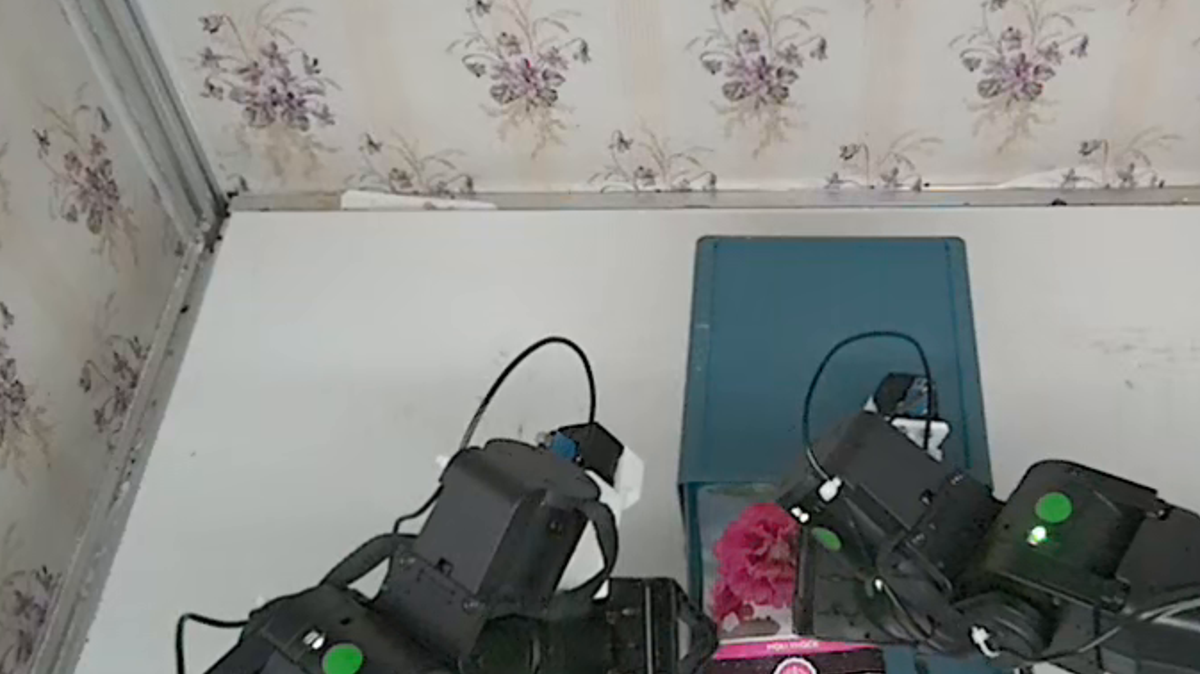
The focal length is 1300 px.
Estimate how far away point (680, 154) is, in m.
1.229
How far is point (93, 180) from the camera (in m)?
1.089
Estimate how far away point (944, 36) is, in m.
1.146
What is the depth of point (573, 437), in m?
0.696
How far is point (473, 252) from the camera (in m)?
1.245
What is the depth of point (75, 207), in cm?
106.1
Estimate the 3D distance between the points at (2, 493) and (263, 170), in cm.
38.8
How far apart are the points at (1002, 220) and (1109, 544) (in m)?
0.728
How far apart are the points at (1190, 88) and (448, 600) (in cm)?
89.1
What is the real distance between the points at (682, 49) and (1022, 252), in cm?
37.4
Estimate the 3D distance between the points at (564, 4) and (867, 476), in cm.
66.3
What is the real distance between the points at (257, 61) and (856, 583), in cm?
80.8
